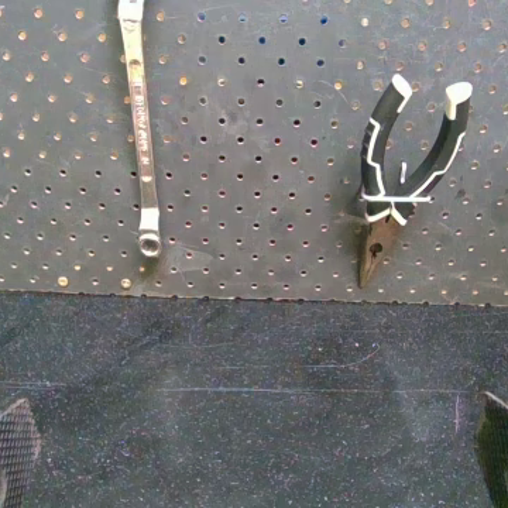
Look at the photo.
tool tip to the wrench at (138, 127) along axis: 23cm
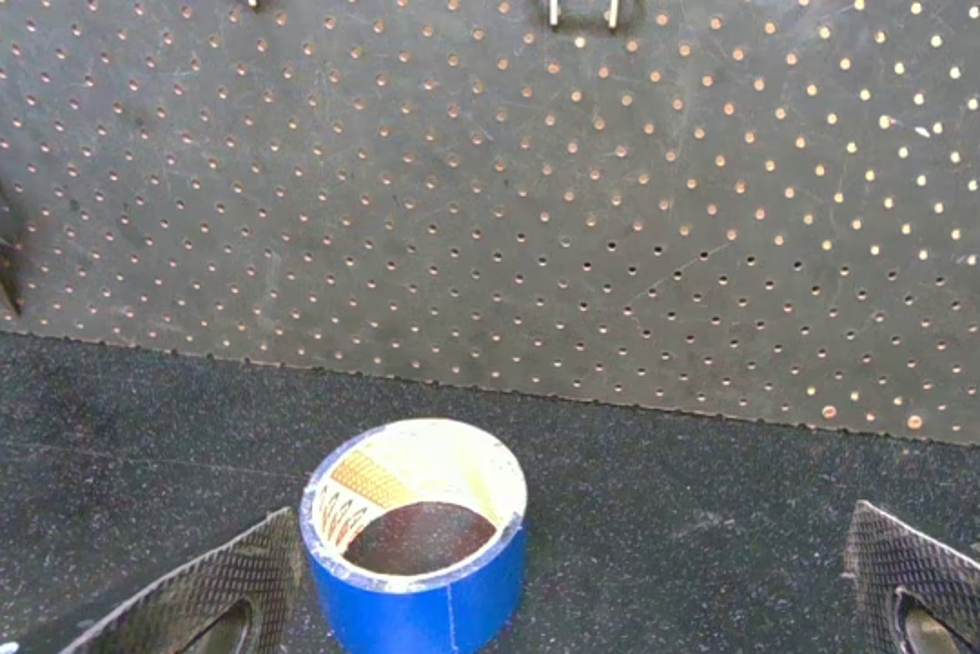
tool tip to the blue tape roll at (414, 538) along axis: 13cm
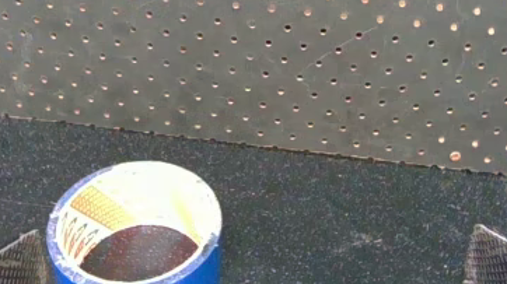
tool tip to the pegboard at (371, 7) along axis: 24cm
